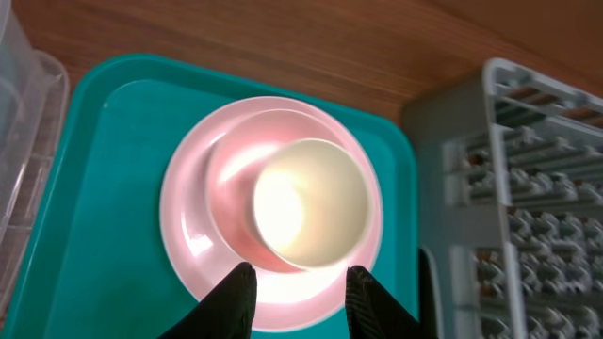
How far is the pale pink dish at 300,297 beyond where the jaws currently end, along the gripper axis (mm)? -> That'd be 106 mm.
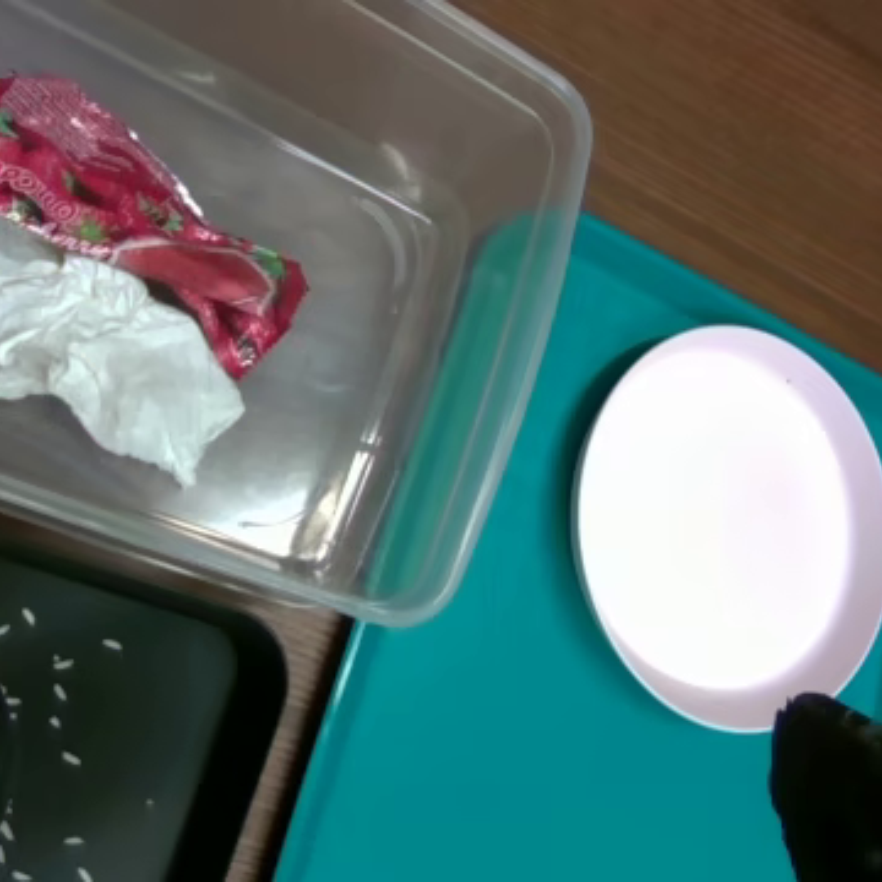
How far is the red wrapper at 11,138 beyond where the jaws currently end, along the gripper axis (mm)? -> That'd be 197 mm.
